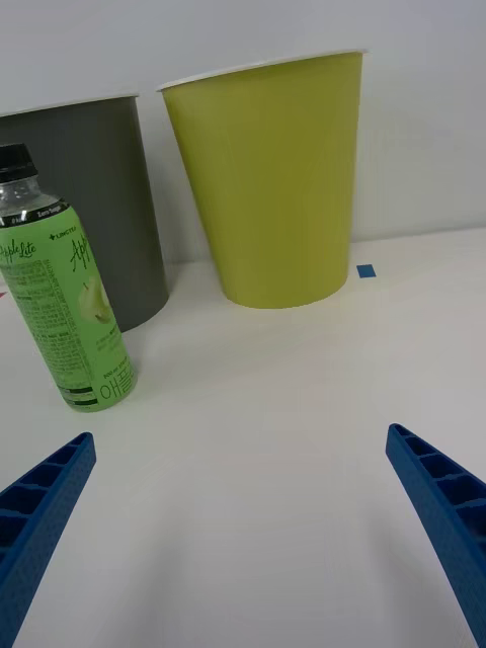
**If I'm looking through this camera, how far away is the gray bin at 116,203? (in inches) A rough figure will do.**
15

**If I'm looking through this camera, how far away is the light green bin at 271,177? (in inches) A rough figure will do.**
14

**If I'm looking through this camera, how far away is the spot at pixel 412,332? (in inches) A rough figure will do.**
14

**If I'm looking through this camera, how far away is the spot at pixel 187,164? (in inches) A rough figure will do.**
16

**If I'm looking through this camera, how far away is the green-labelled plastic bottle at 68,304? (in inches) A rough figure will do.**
11

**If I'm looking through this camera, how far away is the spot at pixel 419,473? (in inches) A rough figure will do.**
5

